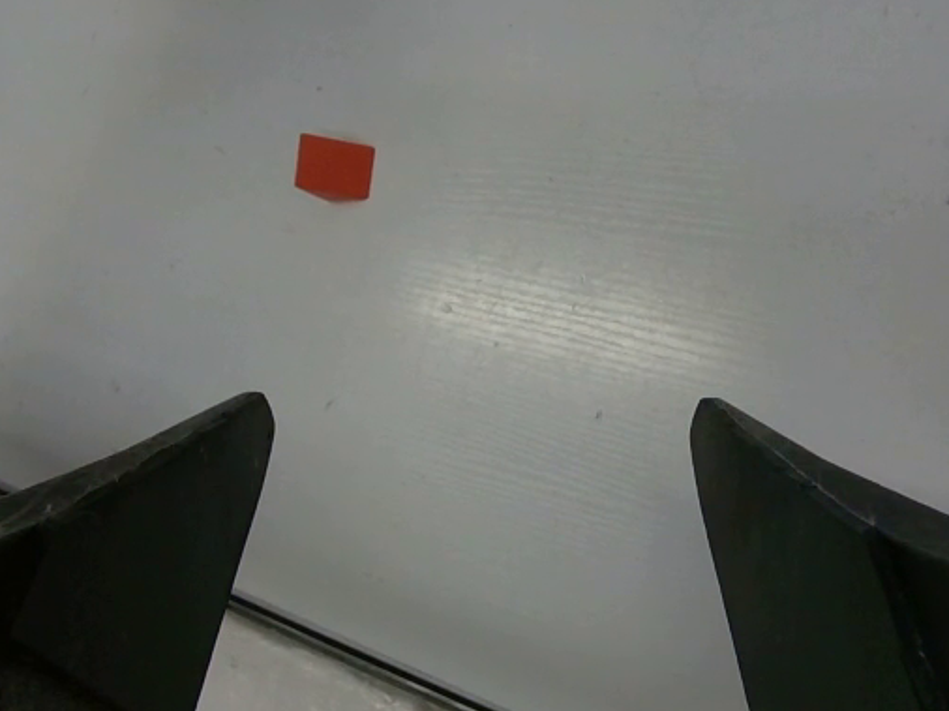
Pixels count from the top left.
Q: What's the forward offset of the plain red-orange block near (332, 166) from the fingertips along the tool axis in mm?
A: The plain red-orange block near (332, 166): 227 millimeters.
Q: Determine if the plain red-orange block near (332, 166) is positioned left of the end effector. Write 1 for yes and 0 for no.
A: 1
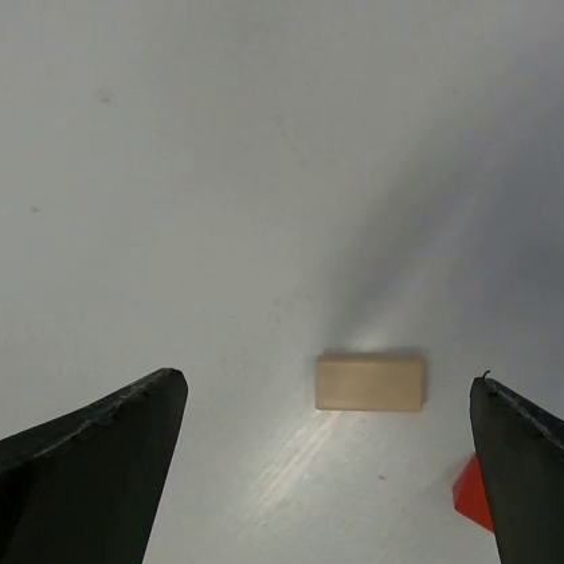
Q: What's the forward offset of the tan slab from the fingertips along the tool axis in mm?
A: The tan slab: 78 millimeters.
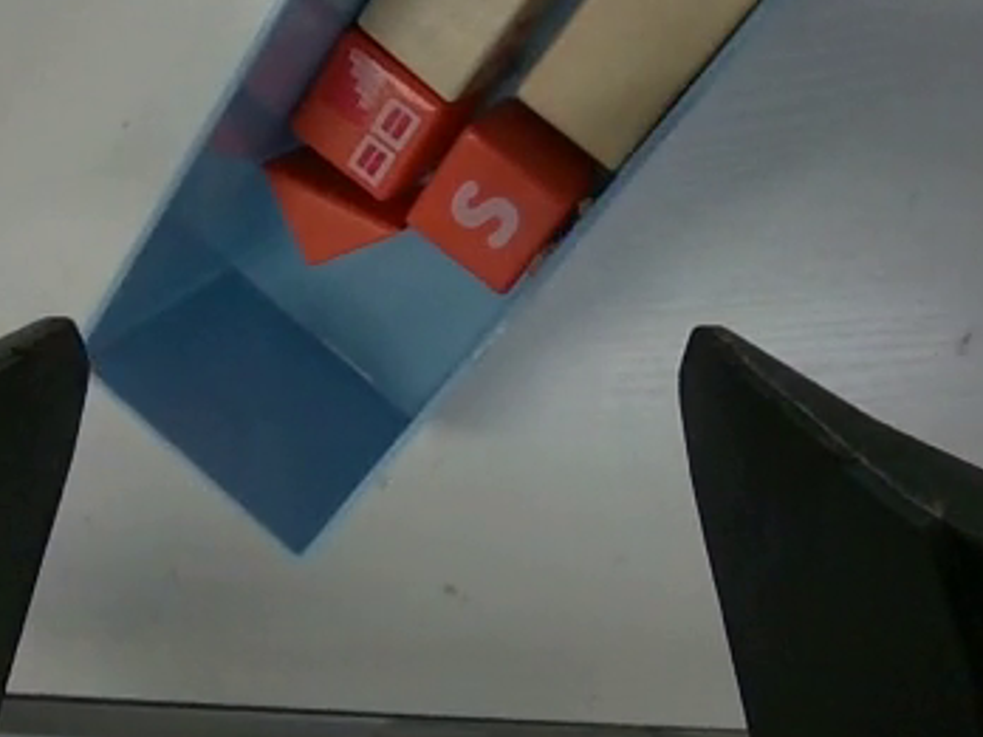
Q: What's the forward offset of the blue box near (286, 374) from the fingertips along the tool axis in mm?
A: The blue box: 75 millimeters.
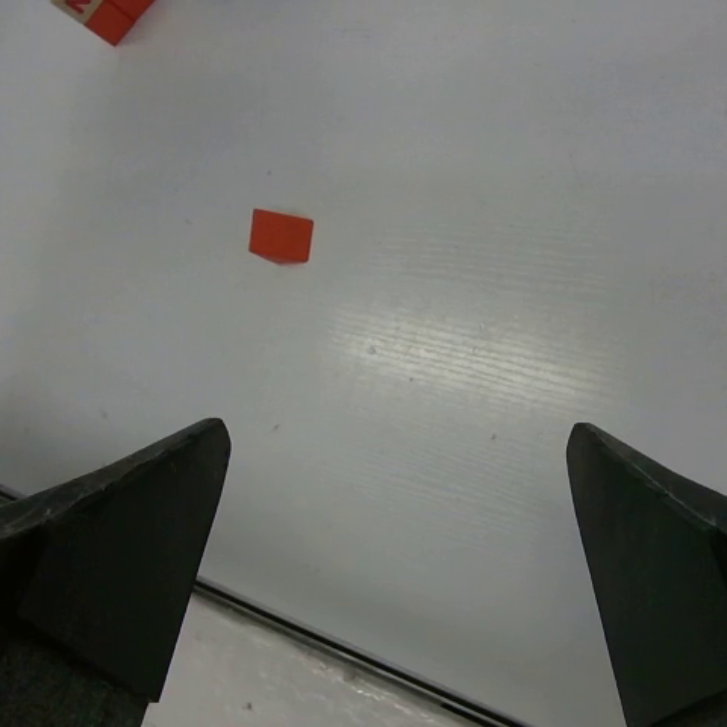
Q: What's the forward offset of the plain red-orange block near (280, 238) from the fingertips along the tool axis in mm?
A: The plain red-orange block near (280, 238): 226 millimeters.
